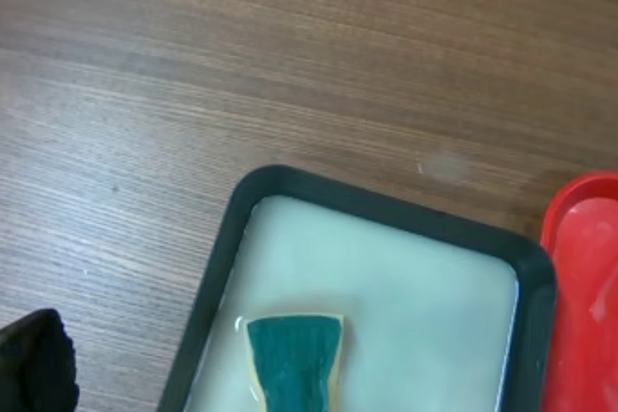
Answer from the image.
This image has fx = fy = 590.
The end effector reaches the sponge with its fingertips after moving 0.036 m to the left, 0.160 m down and 0.156 m forward.
